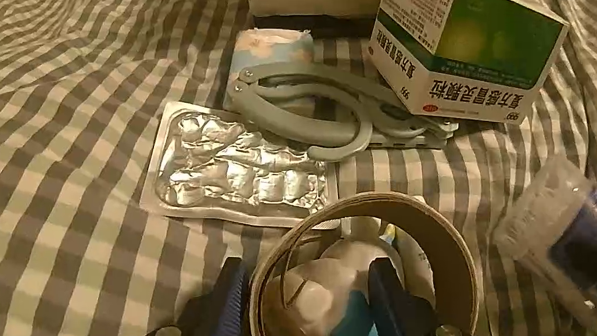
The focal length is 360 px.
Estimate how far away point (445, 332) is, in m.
0.08
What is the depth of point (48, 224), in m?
0.10
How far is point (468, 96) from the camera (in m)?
0.17
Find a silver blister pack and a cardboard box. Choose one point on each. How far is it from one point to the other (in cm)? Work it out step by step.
Silver blister pack: at (213, 165), depth ≈ 16.6 cm
Cardboard box: at (459, 45), depth ≈ 15.2 cm
Offset across the image ≈ 13.0 cm
Depth offset = 16.6 - 15.2 = 1.4 cm
Distance = √(offset across the image² + depth offset²) = √(13.0² + 1.4²) = 13.1 cm
